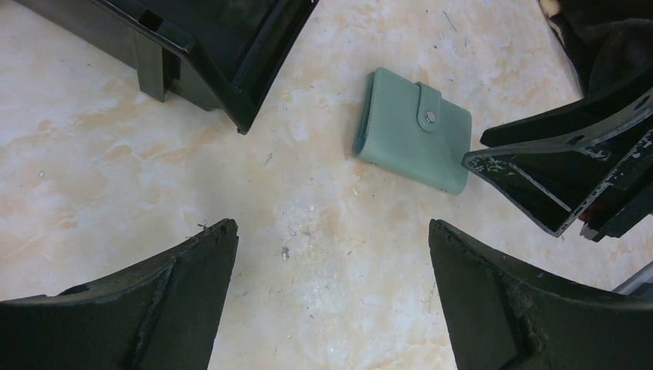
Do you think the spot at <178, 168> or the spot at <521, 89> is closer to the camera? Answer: the spot at <178, 168>
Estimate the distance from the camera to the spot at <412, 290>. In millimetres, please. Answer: 264mm
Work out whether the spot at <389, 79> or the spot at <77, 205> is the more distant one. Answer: the spot at <389, 79>
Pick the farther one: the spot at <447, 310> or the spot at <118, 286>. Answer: the spot at <447, 310>
